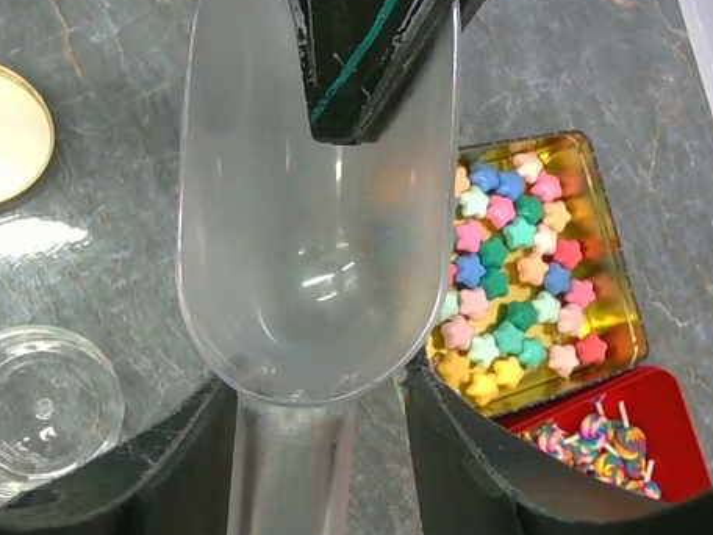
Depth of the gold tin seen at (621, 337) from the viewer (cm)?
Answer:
That's 43.7 cm.
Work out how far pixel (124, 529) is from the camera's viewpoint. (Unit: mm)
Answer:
About 64 mm.
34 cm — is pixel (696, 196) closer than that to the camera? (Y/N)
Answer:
N
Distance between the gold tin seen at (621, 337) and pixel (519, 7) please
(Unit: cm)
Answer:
Best guess: 27.3 cm.
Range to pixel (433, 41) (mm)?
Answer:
I'd estimate 136 mm.
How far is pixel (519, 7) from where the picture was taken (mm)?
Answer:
It's 505 mm away.
